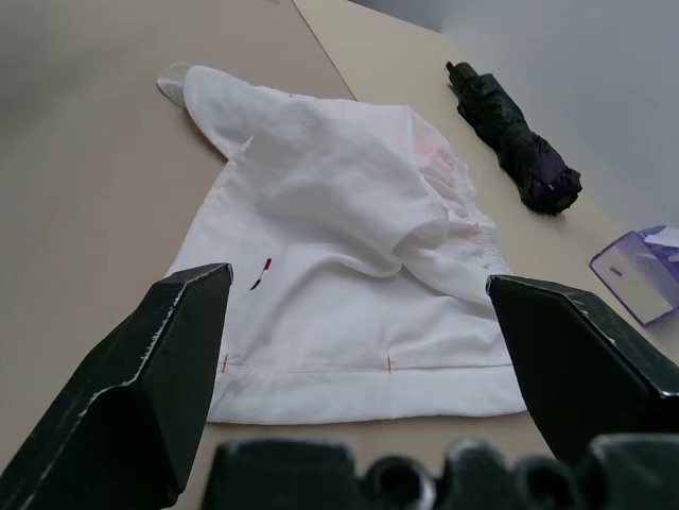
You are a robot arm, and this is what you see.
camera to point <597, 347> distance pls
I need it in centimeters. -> The depth is 6.4 cm.
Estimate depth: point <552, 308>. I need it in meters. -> 0.075 m or so.
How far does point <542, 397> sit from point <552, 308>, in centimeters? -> Somewhere around 1.8 cm.
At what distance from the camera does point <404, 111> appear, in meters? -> Its depth is about 0.437 m.
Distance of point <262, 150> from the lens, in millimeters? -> Depth: 305 mm.
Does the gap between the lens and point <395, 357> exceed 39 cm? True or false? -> False.
